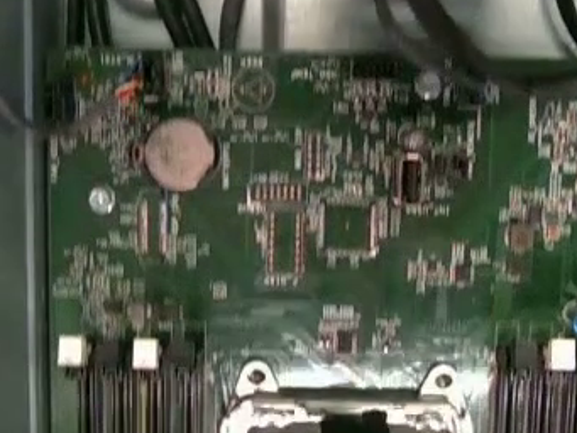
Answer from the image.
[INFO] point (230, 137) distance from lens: 19.5 centimeters.
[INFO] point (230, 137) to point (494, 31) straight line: 8.7 centimeters.
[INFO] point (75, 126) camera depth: 18.2 centimeters.
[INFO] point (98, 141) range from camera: 19.7 centimeters.
